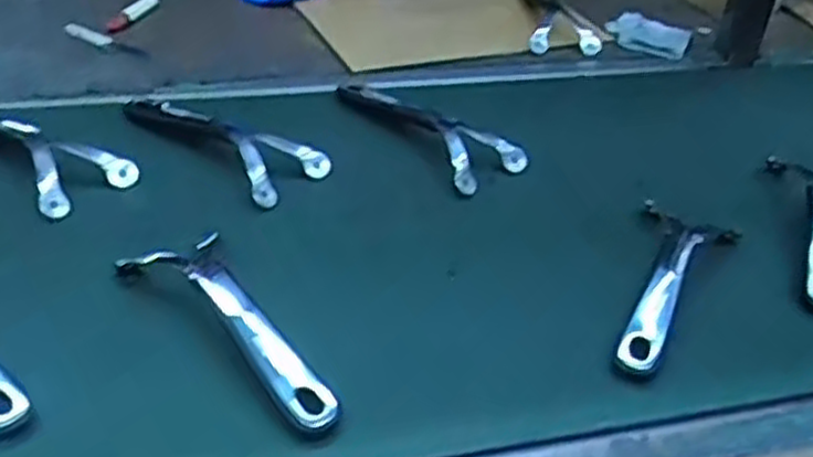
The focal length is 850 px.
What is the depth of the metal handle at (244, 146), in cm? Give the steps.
Opposite edges: (123, 109), (331, 172)
Actual size: about 20.4 cm
Apparent size = sqrt((331 - 123)^2 + (172 - 109)^2) = 217 px
Distance = focal length * actual size / apparent size = 850 * 20.4 / 217 = 79.9 cm
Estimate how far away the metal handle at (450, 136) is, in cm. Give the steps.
Opposite edges: (336, 93), (527, 166)
Actual size: about 20.3 cm
Apparent size = sqrt((527 - 336)^2 + (166 - 93)^2) = 204 px
Distance = focal length * actual size / apparent size = 850 * 20.3 / 204 = 84.6 cm
